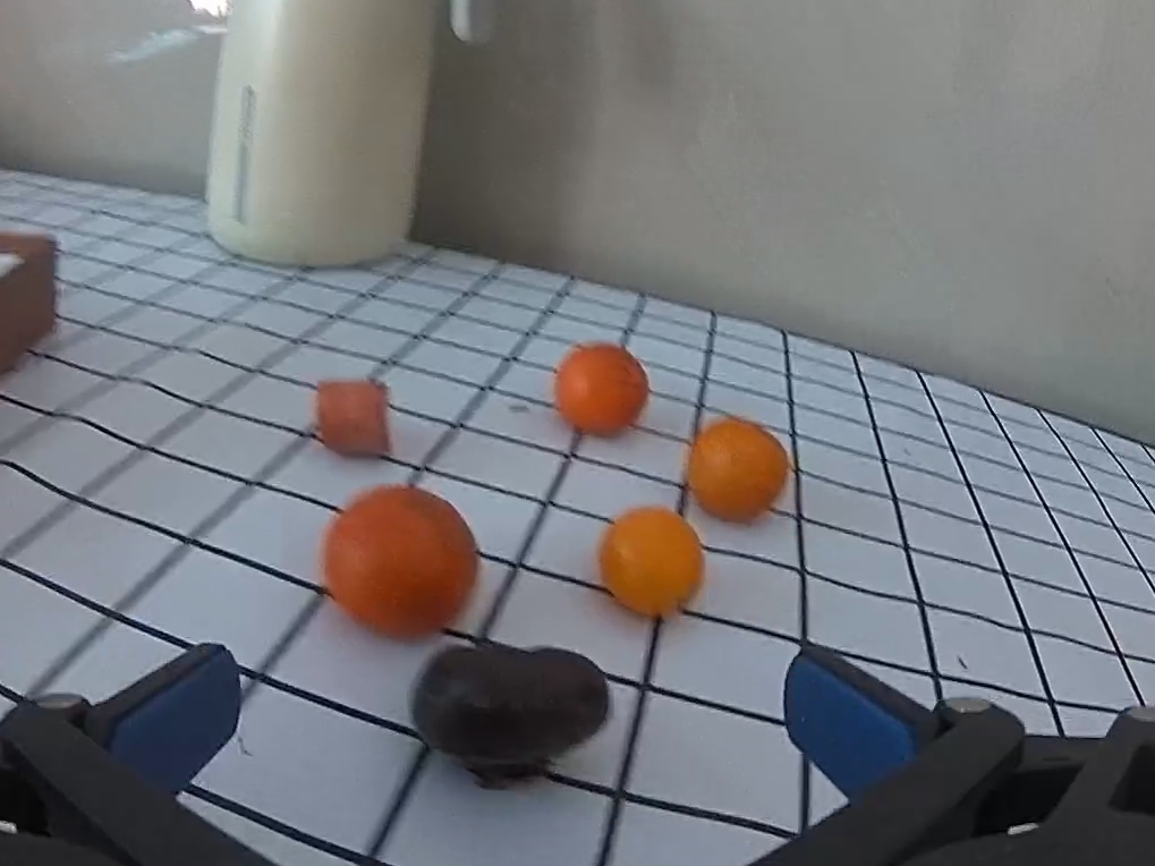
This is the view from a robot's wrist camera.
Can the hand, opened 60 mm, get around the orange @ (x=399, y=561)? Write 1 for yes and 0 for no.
1
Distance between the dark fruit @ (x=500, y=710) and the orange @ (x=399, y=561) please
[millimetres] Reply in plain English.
Estimated: 57 mm.
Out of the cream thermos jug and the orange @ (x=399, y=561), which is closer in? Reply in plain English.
The orange is closer.
